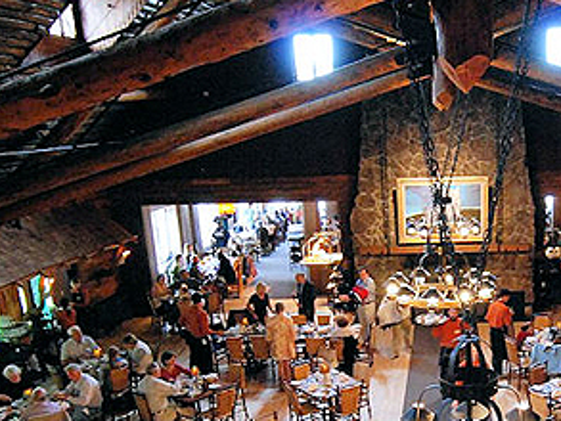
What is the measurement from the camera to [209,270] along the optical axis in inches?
672

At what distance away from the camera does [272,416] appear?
30.2 feet

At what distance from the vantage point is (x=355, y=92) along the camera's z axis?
32.5 feet

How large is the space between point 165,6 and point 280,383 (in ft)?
19.5

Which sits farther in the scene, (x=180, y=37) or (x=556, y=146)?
(x=556, y=146)

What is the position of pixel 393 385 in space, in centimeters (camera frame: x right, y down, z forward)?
(183, 284, 973)

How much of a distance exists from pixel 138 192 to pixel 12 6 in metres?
7.91

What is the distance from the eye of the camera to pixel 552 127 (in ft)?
38.4

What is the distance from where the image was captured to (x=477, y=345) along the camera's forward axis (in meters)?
4.53

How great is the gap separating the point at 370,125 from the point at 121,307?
6704 mm

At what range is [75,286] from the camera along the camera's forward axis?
13.8 m

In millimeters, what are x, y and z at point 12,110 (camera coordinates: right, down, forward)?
(-1376, -540, 3728)

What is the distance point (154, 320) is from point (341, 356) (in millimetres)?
5564

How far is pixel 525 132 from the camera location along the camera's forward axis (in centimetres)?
1182

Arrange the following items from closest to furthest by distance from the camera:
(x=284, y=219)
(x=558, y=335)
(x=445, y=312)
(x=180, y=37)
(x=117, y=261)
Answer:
1. (x=180, y=37)
2. (x=558, y=335)
3. (x=445, y=312)
4. (x=117, y=261)
5. (x=284, y=219)

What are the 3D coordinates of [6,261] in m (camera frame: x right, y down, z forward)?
(-3.89, 0.75, 10.34)

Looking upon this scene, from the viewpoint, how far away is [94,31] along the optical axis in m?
9.81

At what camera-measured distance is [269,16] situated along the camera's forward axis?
11.7 feet

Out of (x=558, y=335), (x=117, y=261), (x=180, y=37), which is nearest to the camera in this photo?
(x=180, y=37)

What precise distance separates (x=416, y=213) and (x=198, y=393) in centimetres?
639

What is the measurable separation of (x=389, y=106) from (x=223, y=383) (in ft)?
19.6

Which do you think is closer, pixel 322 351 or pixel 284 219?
pixel 322 351

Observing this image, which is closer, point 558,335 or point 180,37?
point 180,37
